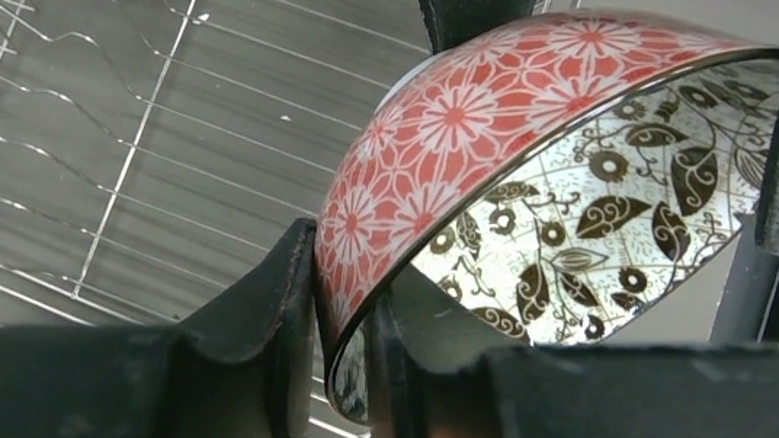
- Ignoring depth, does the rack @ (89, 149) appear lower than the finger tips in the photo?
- No.
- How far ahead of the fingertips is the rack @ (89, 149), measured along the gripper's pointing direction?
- That'd be 168 millimeters.
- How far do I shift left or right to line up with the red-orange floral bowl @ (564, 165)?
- Something like 66 millimeters to the right.
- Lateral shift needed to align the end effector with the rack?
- It's 169 millimeters to the left.
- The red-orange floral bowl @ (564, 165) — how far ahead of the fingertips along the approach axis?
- 23 millimeters ahead.
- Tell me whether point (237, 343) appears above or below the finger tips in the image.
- In the image, point (237, 343) is below the finger tips.
